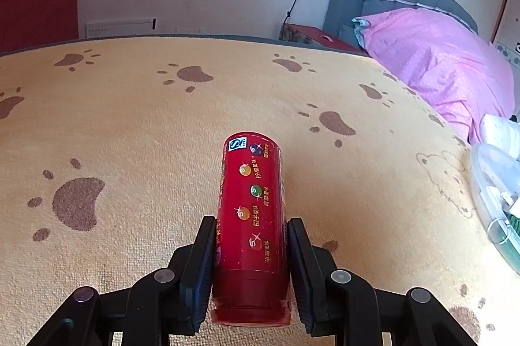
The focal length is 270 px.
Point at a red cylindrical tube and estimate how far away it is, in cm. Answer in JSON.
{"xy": [251, 271], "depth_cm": 9.1}
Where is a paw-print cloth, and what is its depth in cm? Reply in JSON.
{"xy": [60, 170], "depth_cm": 16.3}
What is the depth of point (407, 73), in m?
1.164
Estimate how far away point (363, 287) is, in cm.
7.1
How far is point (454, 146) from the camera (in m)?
0.319
